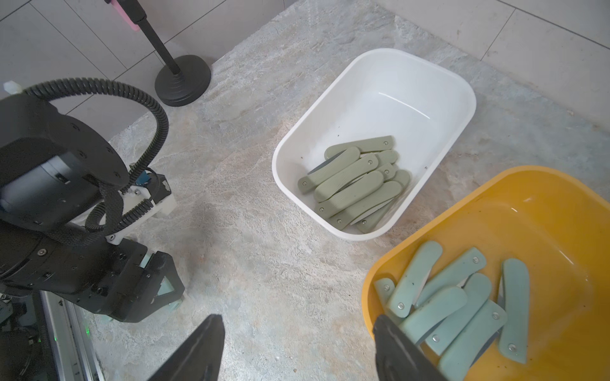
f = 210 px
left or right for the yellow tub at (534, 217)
Right.

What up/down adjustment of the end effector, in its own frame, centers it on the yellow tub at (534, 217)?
39 mm down.

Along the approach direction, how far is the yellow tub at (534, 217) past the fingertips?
154 mm.

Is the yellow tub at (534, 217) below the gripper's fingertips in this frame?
No.

